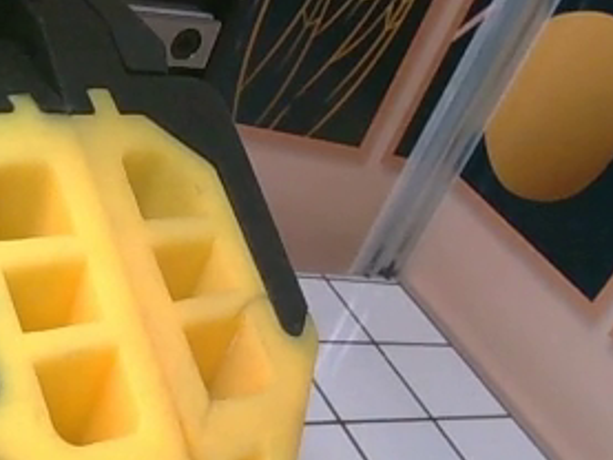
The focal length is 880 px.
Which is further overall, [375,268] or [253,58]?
[375,268]

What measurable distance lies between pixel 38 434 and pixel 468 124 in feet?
2.884

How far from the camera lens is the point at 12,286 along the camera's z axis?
0.298 ft

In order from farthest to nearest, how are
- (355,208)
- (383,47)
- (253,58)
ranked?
(355,208) → (383,47) → (253,58)

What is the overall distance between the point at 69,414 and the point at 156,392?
0.034 ft

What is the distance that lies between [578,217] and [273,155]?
29.0cm

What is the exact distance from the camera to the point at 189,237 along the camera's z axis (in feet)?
0.353

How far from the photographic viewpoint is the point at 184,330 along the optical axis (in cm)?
10.0

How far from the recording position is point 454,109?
36.32 inches

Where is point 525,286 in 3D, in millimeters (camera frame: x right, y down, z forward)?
(211, 57, 868)

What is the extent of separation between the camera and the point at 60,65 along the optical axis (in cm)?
11.0

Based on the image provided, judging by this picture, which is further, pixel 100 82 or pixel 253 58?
pixel 253 58

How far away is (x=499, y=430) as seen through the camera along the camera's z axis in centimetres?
77.2

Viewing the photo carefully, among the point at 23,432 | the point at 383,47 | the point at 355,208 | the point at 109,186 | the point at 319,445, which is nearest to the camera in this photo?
the point at 23,432

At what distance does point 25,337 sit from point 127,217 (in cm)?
2.2

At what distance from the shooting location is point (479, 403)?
79.7 centimetres

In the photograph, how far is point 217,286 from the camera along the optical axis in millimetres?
110

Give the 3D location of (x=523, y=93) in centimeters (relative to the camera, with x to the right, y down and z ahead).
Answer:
(21.0, -13.0, 90.0)

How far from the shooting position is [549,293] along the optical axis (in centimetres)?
84.6

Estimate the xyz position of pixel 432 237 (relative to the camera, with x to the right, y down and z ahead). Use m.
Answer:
(0.136, 0.011, 0.978)

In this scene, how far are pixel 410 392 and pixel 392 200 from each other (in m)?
0.268

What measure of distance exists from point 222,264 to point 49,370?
2.9 cm

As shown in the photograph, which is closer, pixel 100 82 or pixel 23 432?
pixel 23 432
